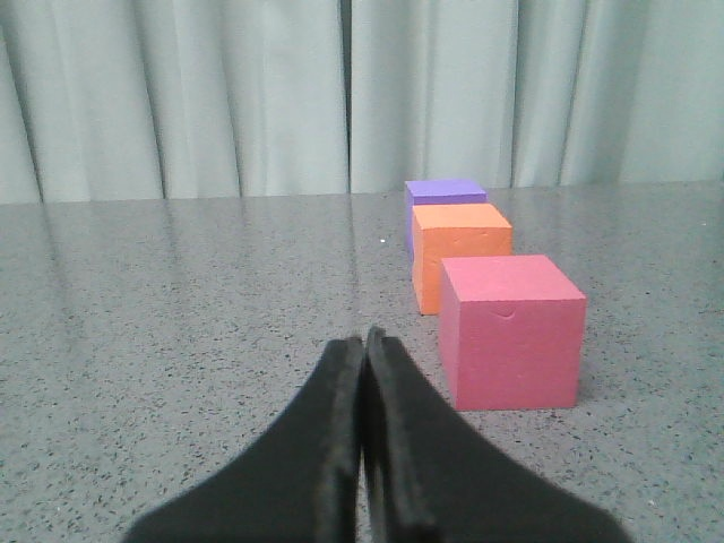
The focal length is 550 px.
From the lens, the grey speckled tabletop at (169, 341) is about 355 millimetres away.
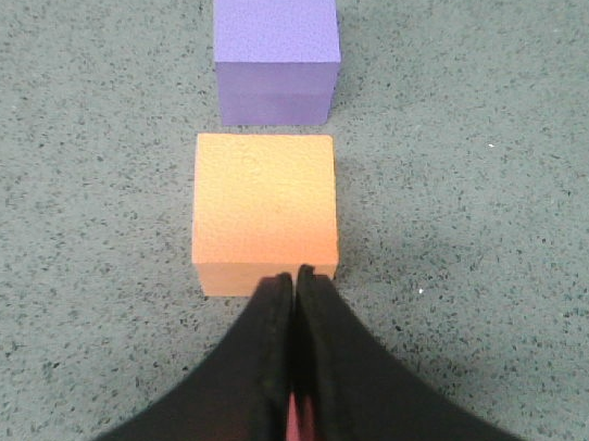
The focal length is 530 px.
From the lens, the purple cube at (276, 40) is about 253 millimetres away.
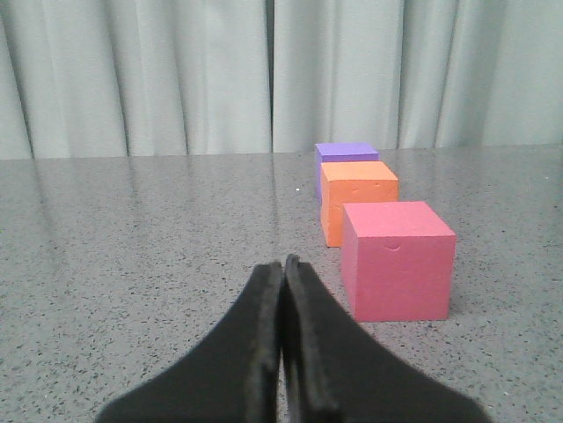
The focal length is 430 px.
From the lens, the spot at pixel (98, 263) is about 364 millimetres away.
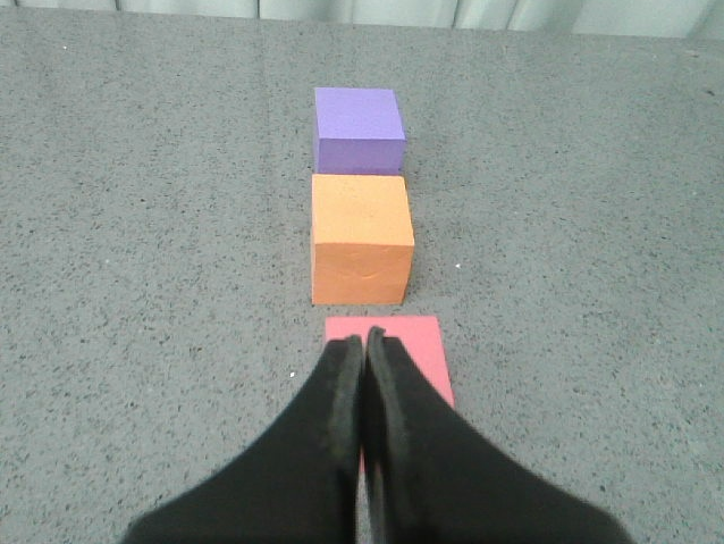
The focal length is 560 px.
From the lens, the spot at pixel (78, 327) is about 337 millimetres away.
